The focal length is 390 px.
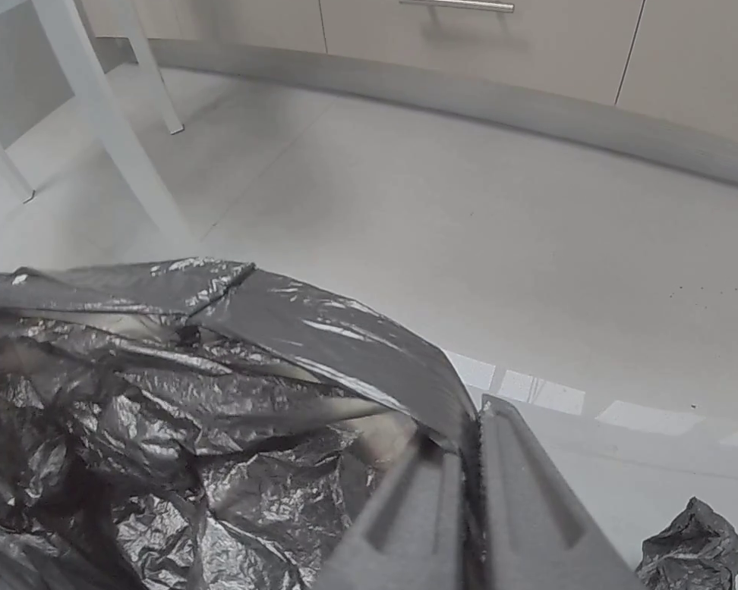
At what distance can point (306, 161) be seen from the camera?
1.941 ft

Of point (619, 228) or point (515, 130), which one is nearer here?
point (619, 228)

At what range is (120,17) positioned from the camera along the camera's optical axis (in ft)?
1.613

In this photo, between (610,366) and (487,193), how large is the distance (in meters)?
0.277

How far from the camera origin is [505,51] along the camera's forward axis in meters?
0.418

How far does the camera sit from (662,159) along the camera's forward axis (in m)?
0.471

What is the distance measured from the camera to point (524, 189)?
495mm

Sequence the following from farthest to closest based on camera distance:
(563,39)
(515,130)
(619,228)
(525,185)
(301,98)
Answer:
(301,98) > (515,130) > (525,185) > (619,228) > (563,39)

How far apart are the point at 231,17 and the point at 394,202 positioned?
470mm

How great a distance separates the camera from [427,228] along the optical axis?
483 millimetres

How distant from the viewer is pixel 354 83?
661 mm

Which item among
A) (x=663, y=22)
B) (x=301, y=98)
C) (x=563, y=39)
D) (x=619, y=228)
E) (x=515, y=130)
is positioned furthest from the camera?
(x=301, y=98)

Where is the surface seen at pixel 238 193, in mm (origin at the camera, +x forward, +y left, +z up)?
(570, 197, 141)

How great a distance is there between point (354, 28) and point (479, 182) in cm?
29.9

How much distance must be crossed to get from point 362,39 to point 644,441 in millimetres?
621

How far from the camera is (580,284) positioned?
0.404 m

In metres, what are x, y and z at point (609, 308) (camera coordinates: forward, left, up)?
(0.382, -0.259, -0.025)

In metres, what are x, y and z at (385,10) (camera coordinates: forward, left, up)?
(0.450, -0.006, 0.384)

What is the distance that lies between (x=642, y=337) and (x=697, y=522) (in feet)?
0.686

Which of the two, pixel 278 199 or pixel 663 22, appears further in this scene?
pixel 278 199

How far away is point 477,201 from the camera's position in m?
0.496

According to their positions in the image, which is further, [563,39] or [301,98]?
[301,98]

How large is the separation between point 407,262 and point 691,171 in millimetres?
476
